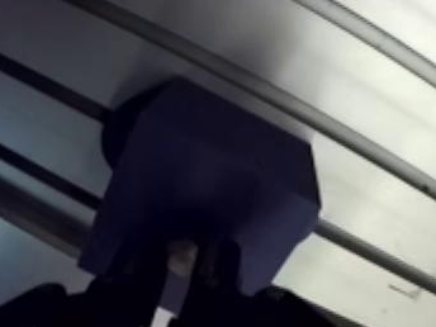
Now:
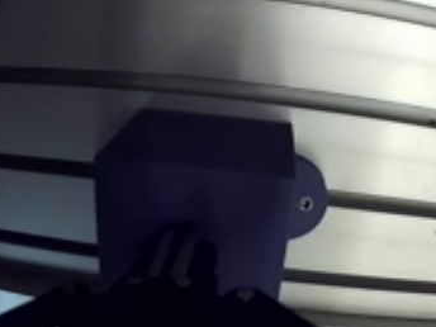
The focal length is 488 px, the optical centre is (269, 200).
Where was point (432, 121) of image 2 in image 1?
[426, 186]
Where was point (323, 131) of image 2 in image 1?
[328, 159]
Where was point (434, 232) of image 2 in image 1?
[387, 285]
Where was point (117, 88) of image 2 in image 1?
[156, 44]
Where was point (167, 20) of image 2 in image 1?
[233, 2]
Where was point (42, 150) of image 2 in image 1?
[56, 73]
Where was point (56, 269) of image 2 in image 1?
[19, 192]
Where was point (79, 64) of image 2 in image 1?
[129, 5]
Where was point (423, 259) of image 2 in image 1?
[369, 305]
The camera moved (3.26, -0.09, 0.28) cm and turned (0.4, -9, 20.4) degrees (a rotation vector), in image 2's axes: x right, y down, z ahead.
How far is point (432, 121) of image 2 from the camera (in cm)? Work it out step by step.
Match in image 1: (426, 186)
Lens distortion: too large to triangulate
Depth by eye ≈ 23.6 cm
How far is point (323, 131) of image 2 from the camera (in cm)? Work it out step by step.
Match in image 1: (328, 159)
Lens distortion: small
With the camera's turn undone = (328, 159) rotated by (-0.4, 9, -20.4) degrees = (388, 129)
Parallax in x = 388 - 323 = 65 px
Pixels from centre = 388 - 269 = 119 px
Depth = (focal length · move right - pixels from centre · move ahead) / parallax = (488 · 3.26 - 119 · 0.28) / 65 = (1590.88 - 33.32) / 65 = 1557.56 / 65 = 24.0 cm
